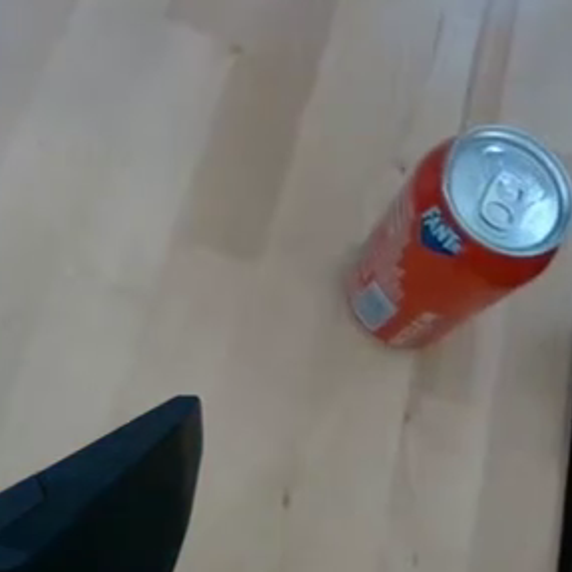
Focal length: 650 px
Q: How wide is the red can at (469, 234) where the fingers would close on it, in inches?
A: Roughly 2.3 in.
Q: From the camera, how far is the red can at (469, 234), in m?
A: 0.232 m or so.
